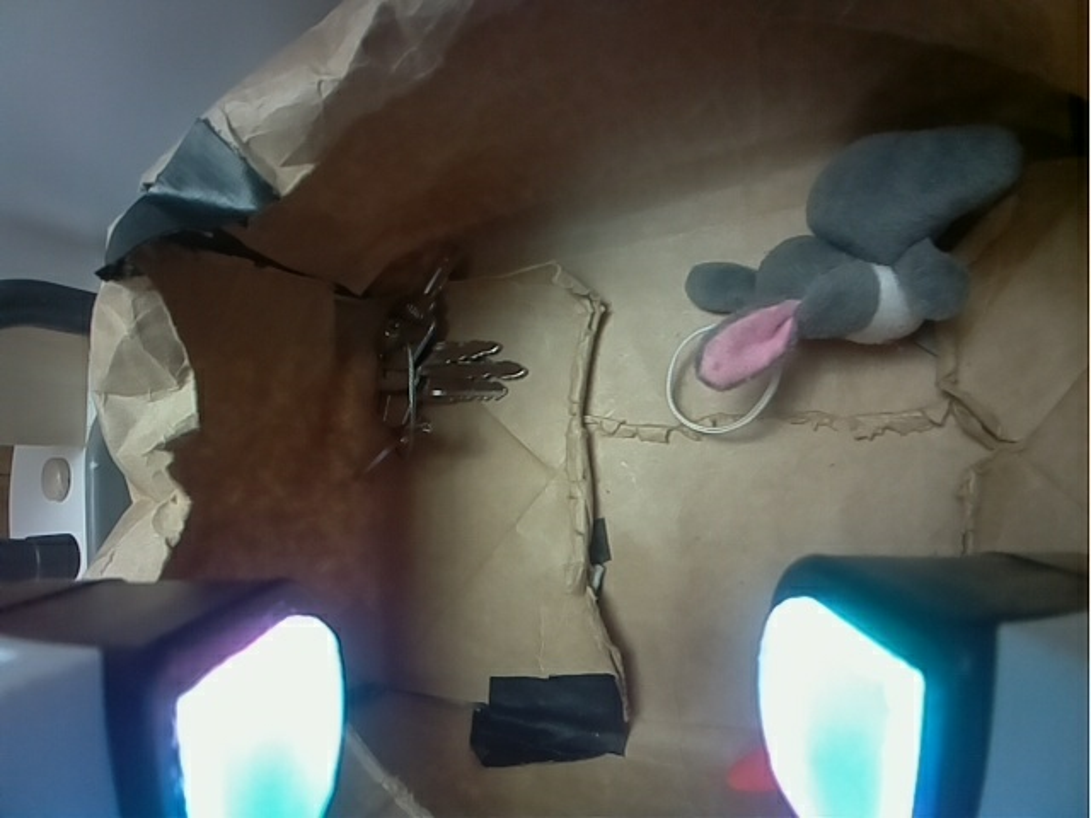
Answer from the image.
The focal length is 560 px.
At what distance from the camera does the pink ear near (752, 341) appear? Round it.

Roughly 13 cm

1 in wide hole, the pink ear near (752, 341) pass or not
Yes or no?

Yes

